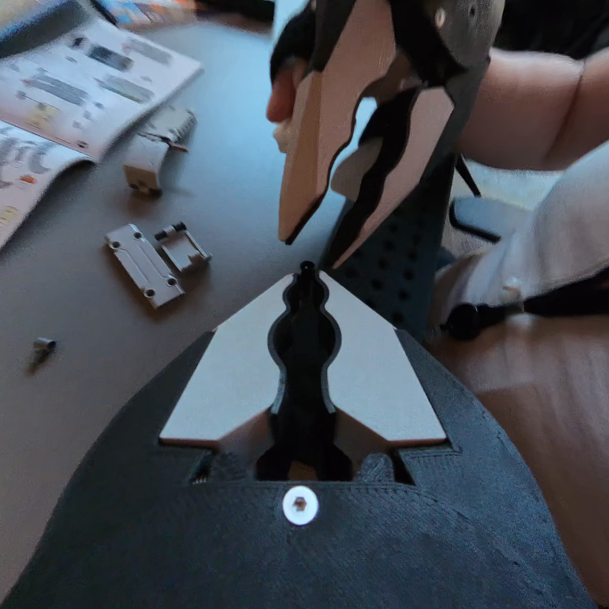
Q1. Is the distance from the camera to the surface at (580, 45) smaller than the distance from the camera to the surface at (351, 63)? Reply YES or NO.
A1. NO

Q2. Give the depth of the surface at (189, 361) relative to the camera. [cm] A rough figure will do.
A2. about 9 cm

Q3. Would the surface at (521, 333) be farther from the viewpoint than the surface at (400, 495)? Reply YES or NO.
A3. YES

Q4. Find how much deeper the surface at (35, 472) is than the surface at (462, 508) in this image. [cm] A rough figure will do.
A4. about 11 cm

Q5. Between the surface at (521, 333) and the surface at (462, 508), what's the distance (cm)? A rough figure will do.
A5. about 20 cm

Q6. what is distance between the surface at (400, 495) and the surface at (351, 63)
[cm] A rough figure will do.
A6. about 14 cm

